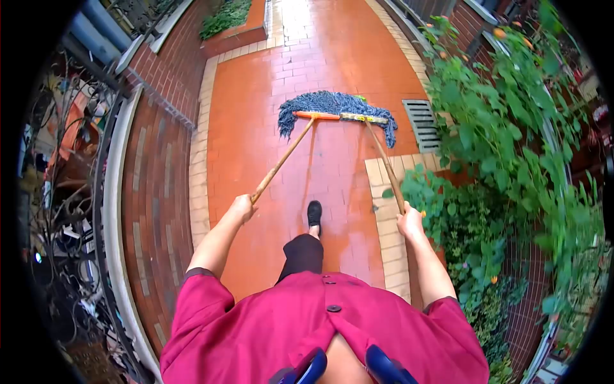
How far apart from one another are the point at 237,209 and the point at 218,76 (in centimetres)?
188.0

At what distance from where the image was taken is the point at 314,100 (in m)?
1.440

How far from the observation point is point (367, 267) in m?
1.241

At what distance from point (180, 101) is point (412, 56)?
236.3 cm

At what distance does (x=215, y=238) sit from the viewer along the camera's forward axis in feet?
1.219

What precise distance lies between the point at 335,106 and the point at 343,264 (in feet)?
3.846

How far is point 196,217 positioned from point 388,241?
57.82 inches

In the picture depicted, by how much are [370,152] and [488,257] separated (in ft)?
3.563

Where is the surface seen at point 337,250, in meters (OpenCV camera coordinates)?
(0.131, 0.361, 1.273)

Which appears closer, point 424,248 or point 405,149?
point 424,248

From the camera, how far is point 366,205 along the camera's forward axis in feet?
4.304

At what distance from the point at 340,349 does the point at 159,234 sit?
4.358 ft

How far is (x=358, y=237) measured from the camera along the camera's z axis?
1296 millimetres

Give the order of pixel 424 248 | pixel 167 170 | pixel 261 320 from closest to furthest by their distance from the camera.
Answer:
1. pixel 261 320
2. pixel 424 248
3. pixel 167 170

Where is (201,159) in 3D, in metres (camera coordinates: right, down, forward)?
(-0.979, -0.307, 1.437)

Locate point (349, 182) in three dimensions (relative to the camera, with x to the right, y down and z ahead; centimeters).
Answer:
(22.0, -9.2, 136.2)

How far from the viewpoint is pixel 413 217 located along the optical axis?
0.477m

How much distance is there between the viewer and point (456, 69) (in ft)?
1.028

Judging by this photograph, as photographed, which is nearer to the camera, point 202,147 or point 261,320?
point 261,320

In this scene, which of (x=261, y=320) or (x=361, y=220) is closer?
(x=261, y=320)

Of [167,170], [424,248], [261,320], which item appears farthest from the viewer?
[167,170]

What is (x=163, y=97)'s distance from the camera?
0.983 metres

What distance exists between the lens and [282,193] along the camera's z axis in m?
1.338
